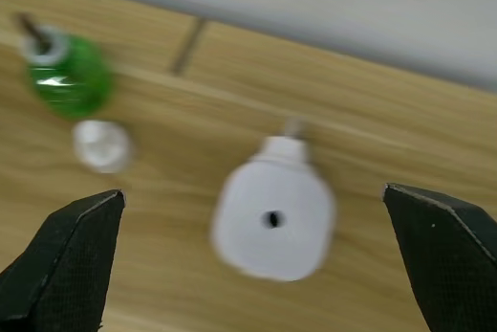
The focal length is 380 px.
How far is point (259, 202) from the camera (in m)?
0.196
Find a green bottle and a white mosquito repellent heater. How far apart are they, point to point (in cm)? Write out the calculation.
Green bottle: pixel (72, 79), depth ≈ 20.3 cm
White mosquito repellent heater: pixel (275, 211), depth ≈ 19.5 cm
Gap across the image ≈ 13.0 cm
Depth gap = 20.3 - 19.5 = 0.8 cm
Distance = sqrt(gap across the image^2 + depth gap^2) = sqrt(13.0^2 + 0.8^2) = 13.0 cm
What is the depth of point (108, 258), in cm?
9.1
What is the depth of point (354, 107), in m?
0.249
